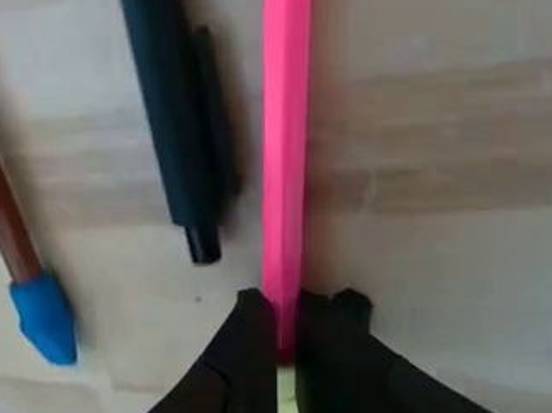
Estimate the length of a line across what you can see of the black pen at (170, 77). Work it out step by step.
Physical size ≈ 1.2 cm
Opposite edges: (140, 85), (216, 67)
Apparent size = sqrt((216 - 140)^2 + (85 - 67)^2) = 78 px
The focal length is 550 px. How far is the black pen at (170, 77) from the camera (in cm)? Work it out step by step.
Depth = focal length * physical size / apparent size = 550 * 1.2 / 78 = 8.5 cm
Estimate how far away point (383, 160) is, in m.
0.09
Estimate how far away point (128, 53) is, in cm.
9.5
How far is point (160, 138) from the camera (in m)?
0.09
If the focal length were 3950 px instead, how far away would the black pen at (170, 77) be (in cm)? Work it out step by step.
Depth = focal length * physical size / apparent size = 3950 * 1.2 / 78 = 60.8 cm
